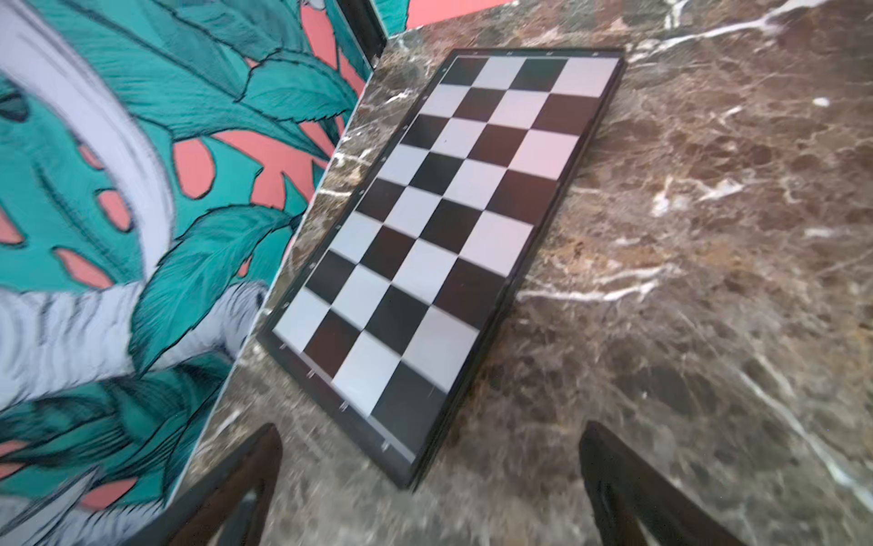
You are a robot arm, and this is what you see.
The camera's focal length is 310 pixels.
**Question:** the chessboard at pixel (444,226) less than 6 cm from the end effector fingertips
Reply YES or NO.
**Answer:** NO

